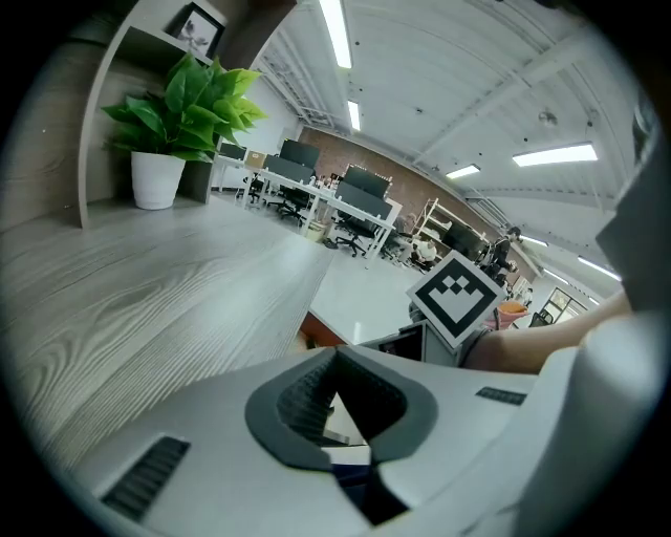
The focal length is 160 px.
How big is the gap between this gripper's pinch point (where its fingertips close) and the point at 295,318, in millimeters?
59

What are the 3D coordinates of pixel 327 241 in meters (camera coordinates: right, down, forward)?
(-0.114, -0.389, 2.703)

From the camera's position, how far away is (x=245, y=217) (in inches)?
12.44

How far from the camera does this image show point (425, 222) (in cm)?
400.0

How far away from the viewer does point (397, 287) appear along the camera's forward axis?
244.1cm

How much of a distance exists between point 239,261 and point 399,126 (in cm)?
424.0

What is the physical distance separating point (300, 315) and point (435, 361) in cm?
12.7

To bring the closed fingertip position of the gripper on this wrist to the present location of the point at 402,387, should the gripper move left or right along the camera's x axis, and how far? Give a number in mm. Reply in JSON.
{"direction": "right", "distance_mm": 20}

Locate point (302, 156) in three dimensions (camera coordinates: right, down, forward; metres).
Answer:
(-0.464, -1.573, 2.037)

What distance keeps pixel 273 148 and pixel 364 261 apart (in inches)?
151.37

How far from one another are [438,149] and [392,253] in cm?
270.0

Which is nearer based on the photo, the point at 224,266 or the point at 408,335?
the point at 408,335

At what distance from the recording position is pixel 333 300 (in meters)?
1.54

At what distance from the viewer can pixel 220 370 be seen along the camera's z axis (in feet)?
0.26

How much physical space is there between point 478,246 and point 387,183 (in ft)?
12.54

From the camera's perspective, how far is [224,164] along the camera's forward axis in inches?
84.33

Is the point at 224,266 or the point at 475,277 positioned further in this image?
the point at 224,266

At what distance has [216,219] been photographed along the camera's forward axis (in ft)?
0.82

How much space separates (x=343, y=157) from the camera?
4123mm

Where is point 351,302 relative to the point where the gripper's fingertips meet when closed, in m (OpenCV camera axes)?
(0.175, 0.350, 1.518)

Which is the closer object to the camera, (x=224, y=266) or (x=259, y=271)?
(x=224, y=266)

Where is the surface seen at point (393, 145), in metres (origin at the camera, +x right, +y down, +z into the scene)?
(1.635, -3.281, 3.614)

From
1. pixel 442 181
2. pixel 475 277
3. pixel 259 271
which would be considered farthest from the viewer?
pixel 442 181

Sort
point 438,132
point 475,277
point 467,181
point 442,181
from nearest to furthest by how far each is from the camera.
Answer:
1. point 475,277
2. point 438,132
3. point 467,181
4. point 442,181

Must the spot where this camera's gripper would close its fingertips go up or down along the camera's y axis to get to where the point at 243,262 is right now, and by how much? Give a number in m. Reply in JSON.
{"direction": "up", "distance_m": 0.055}

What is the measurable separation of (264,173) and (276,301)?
8.389 feet

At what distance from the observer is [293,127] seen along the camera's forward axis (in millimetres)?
3678
